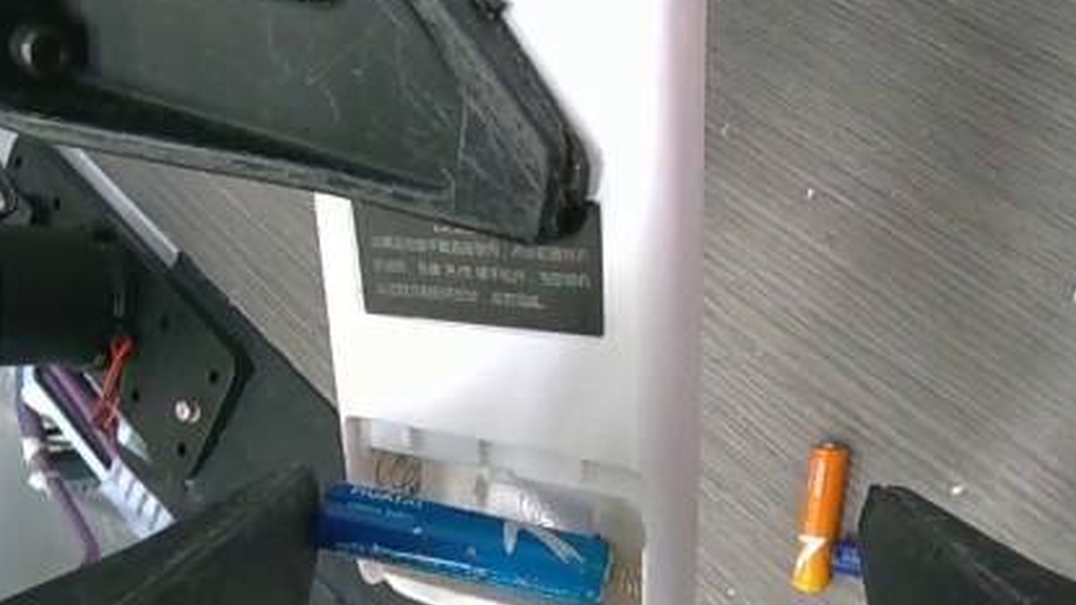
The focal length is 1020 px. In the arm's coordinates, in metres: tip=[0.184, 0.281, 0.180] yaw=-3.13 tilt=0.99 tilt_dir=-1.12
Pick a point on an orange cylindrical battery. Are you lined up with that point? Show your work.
Orange cylindrical battery: at (827, 466)
Going straight down, the gripper lands at: (585, 498)
Offset right in the image: about -0.020 m, after correcting for the viewing angle (in raw pixels, the point is right of the landing spot)
Offset up in the image: about -0.011 m, after correcting for the viewing angle (in raw pixels, the point is above the landing spot)
Image right, in the arm's axes = (cos(yaw), sin(yaw)) = (cos(-3.13), sin(-3.13)) = (-1.000, -0.012)
Image up, in the arm's axes = (-sin(yaw), cos(yaw)) = (0.012, -1.000)
Move = offset right * image right + offset up * image up = -0.020 * (-1.000, -0.012) + (-0.011) * (0.012, -1.000) = (0.020, 0.011) m
Target = tip + move = (0.184, 0.281) + (0.020, 0.011) = (0.204, 0.292) m
Length of the move = sqrt(0.020^2 + 0.011^2) = 0.023 m
Lined up (within 0.02 m)? 0.023 >= 0.02, so no
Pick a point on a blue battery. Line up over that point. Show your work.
Blue battery: at (396, 530)
Going straight down, the gripper lands at: (585, 498)
Offset right in the image: about -0.019 m
Offset up in the image: about -0.004 m
Image right, in the arm's axes = (cos(yaw), sin(yaw)) = (cos(-3.13), sin(-3.13)) = (-1.000, -0.012)
Image up, in the arm's axes = (-sin(yaw), cos(yaw)) = (0.012, -1.000)
Move = offset right * image right + offset up * image up = -0.019 * (-1.000, -0.012) + (-0.004) * (0.012, -1.000) = (0.019, 0.004) m
Target = tip + move = (0.184, 0.281) + (0.019, 0.004) = (0.203, 0.285) m
Length of the move = sqrt(0.019^2 + 0.004^2) = 0.019 m
Lined up before moving (within 0.02 m)? 0.019 < 0.02, so yes
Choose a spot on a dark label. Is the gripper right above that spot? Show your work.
Dark label: at (430, 271)
Going straight down, the gripper lands at: (585, 498)
Offset right in the image: about -0.010 m
Offset up in the image: about 0.032 m
Image right, in the arm's axes = (cos(yaw), sin(yaw)) = (cos(-3.13), sin(-3.13)) = (-1.000, -0.012)
Image up, in the arm's axes = (-sin(yaw), cos(yaw)) = (0.012, -1.000)
Move = offset right * image right + offset up * image up = -0.010 * (-1.000, -0.012) + 0.032 * (0.012, -1.000) = (0.010, -0.032) m
Target = tip + move = (0.184, 0.281) + (0.010, -0.032) = (0.194, 0.249) m
Length of the move = sqrt(0.010^2 + (-0.032)^2) = 0.034 m
Lined up (within 0.02 m)? 0.034 >= 0.02, so no
